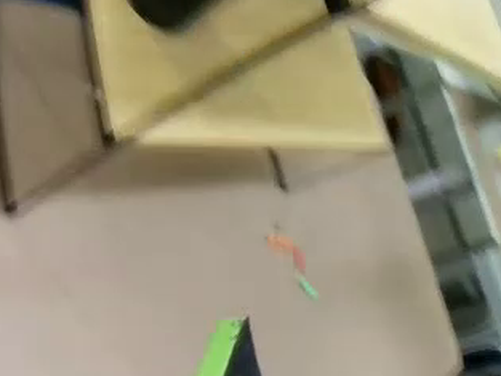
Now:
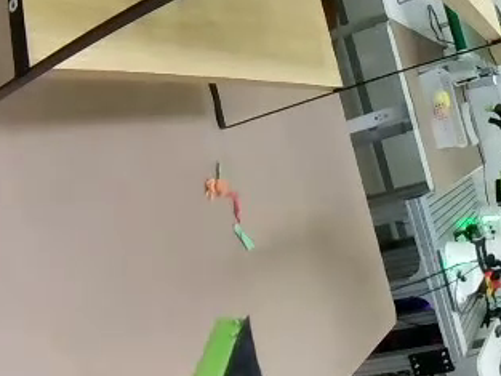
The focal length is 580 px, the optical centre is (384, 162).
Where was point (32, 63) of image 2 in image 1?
[117, 138]
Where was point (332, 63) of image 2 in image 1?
[377, 124]
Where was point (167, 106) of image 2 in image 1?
[232, 173]
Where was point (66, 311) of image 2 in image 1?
[147, 347]
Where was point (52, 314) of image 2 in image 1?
[135, 349]
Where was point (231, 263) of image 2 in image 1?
[296, 310]
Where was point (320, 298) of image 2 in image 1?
[384, 343]
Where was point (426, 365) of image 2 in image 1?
out of view
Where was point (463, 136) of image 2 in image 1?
out of view
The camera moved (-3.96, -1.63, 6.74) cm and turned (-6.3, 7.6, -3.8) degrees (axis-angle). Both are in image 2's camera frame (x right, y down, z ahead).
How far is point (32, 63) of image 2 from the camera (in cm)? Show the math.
In image 1: (117, 138)
Lens distortion: too large to triangulate
Estimated depth ≈ 24.3 cm
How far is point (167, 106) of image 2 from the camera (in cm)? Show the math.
In image 1: (232, 173)
Lens distortion: too large to triangulate
Estimated depth ≈ 58.2 cm
